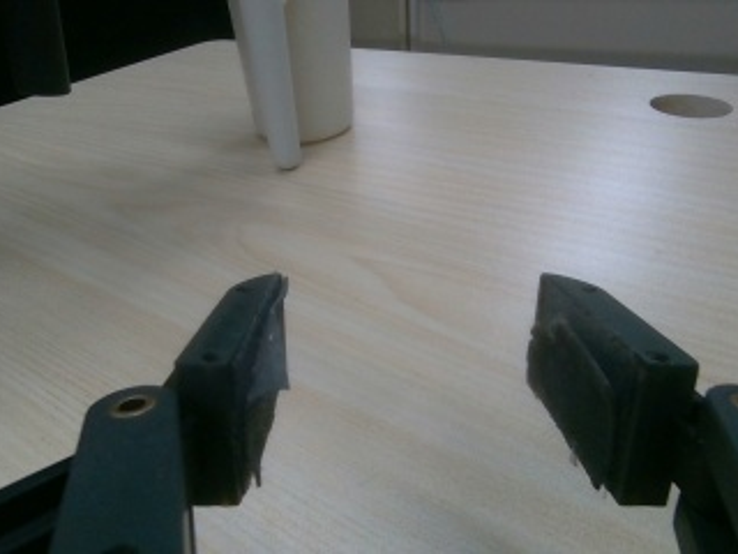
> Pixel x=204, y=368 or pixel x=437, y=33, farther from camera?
Pixel x=437, y=33
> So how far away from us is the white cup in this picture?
~300 mm
